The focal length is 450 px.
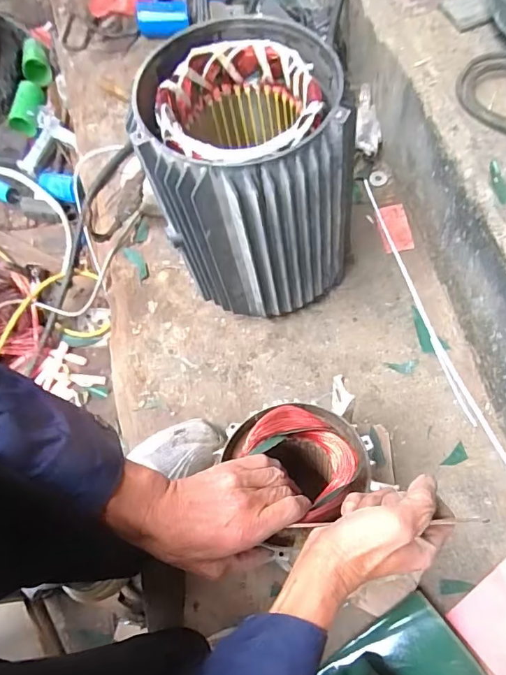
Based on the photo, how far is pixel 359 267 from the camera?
76.3 cm

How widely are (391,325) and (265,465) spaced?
1.245 ft

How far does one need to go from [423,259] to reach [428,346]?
0.152m

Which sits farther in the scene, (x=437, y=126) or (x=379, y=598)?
(x=437, y=126)

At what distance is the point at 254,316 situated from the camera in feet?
2.415

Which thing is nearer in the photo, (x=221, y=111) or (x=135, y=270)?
(x=221, y=111)

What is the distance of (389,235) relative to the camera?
2.579ft

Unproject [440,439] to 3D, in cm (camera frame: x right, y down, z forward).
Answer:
(26.4, 14.5, 59.2)

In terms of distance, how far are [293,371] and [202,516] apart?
0.348 m

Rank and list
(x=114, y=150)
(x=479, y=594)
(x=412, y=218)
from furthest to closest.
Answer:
1. (x=114, y=150)
2. (x=412, y=218)
3. (x=479, y=594)

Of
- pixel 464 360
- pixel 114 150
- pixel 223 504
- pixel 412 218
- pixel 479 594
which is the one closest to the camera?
pixel 223 504

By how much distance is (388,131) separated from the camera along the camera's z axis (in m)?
0.841

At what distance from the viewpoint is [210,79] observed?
25.17 inches

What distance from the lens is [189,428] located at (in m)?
0.596

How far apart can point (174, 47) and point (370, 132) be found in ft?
1.194

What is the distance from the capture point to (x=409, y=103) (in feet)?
2.420

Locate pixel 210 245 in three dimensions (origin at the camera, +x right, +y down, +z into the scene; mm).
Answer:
(-46, -102, 600)

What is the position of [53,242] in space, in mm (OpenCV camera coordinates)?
(-418, -182, 1112)

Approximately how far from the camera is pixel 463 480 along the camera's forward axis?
1.826 feet

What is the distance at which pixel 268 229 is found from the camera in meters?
0.569

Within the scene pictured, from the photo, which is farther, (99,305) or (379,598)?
(99,305)

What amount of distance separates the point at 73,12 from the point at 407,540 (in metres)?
1.300

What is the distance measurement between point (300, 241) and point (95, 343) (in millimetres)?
524
